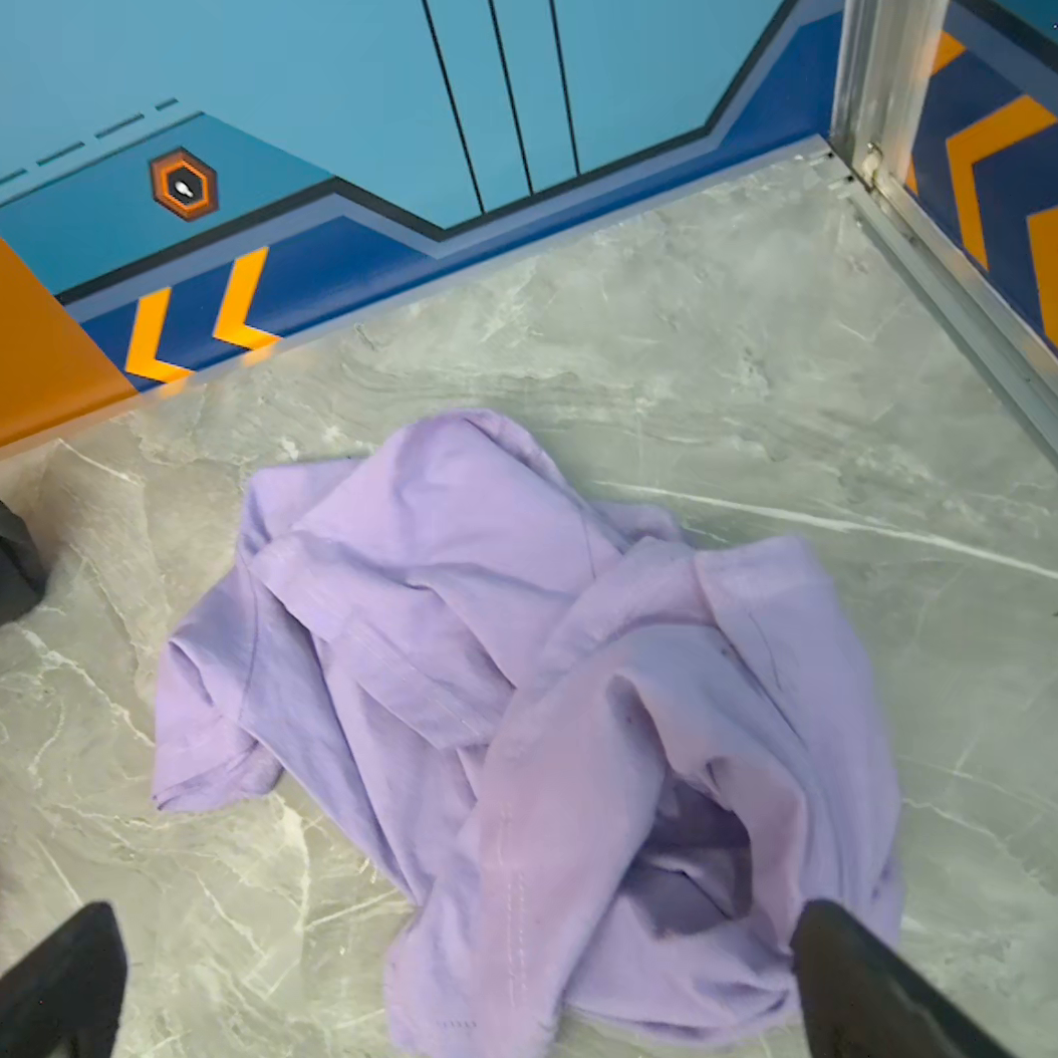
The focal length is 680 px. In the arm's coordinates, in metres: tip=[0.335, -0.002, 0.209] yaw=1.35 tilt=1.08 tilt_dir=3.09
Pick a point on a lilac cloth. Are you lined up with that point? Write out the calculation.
Lilac cloth: at (570, 708)
Spot straight below the gripper: (598, 987)
Error right in the image: about 0.005 m (measured in the arm's xy plane; from this camera angle, the point appears left of the landing spot)
Error up in the image: about 0.075 m
Image right, in the arm's axes = (cos(yaw), sin(yaw)) = (cos(1.35), sin(1.35)) = (0.219, 0.976)
Image up, in the arm's axes = (-sin(yaw), cos(yaw)) = (-0.976, 0.219)
Move = error right * image right + error up * image up = 0.005 * (0.219, 0.976) + 0.075 * (-0.976, 0.219) = (-0.072, 0.021) m
Goal = tip + move = (0.335, -0.002) + (-0.072, 0.021) = (0.263, 0.019) m
Distance to move = sqrt((-0.072)^2 + 0.021^2) = 0.075 m
Lined up (within 0.02 m)? 0.075 >= 0.02, so no
